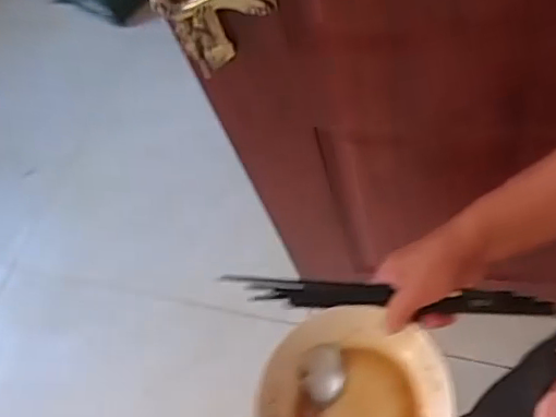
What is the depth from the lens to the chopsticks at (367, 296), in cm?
56.2
